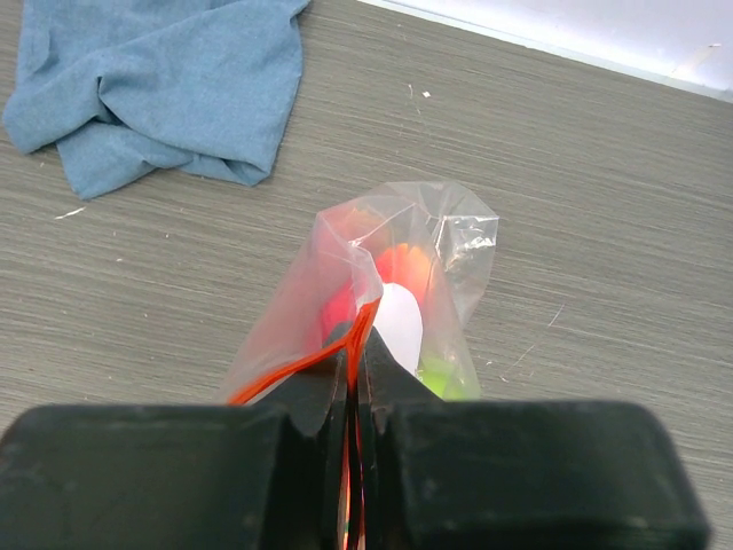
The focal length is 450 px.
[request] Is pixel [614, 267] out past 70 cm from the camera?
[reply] No
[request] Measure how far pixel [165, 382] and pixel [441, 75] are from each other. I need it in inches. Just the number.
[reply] 16.0
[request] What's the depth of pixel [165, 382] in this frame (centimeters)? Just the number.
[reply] 34.4
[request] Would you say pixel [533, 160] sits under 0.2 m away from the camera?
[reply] No
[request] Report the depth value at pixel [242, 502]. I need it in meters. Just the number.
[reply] 0.035
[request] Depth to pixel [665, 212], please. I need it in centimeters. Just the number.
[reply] 46.1
